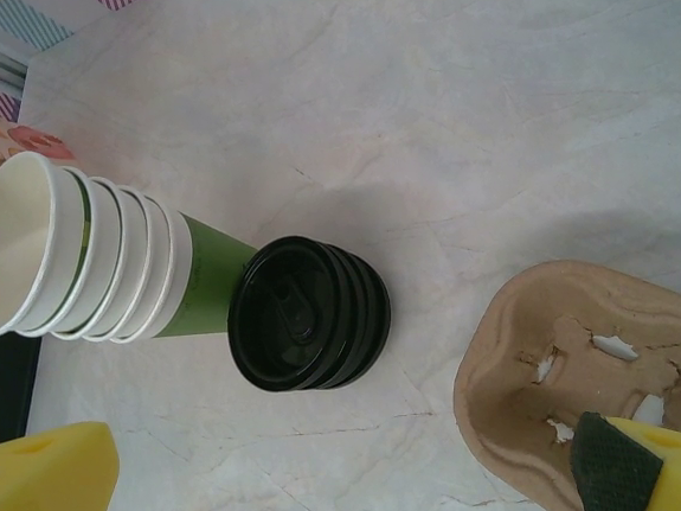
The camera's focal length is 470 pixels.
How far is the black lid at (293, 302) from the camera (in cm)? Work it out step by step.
Physical size: about 8.9 cm
Edges: (268, 389), (312, 241)
Size in the image = sqrt((312 - 268)^2 + (389 - 241)^2) = 154 px
Distance = focal length * physical size / size in the image = 470 * 8.9 / 154 = 27.2 cm
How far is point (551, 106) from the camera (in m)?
0.269
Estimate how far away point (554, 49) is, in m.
0.274
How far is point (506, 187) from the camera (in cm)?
27.5
